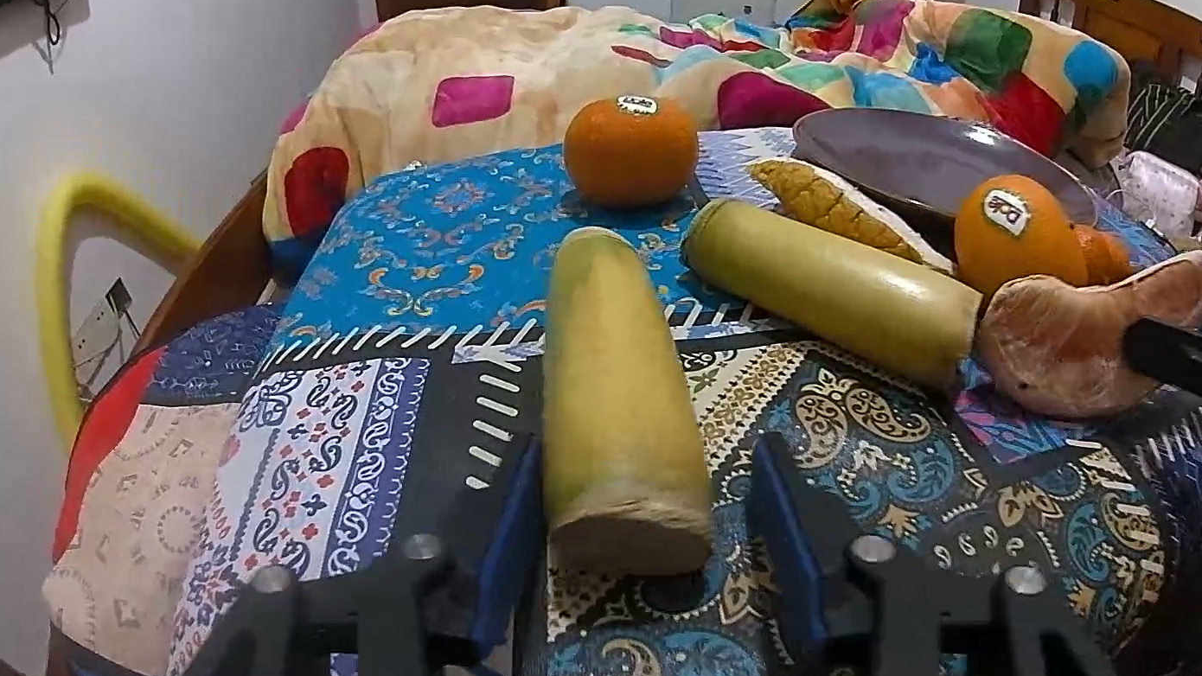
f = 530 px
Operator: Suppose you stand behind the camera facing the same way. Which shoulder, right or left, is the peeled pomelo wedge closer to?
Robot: right
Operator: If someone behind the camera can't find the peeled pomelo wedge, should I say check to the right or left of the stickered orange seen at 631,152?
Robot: right
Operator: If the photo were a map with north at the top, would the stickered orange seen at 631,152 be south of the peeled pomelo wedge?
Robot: no
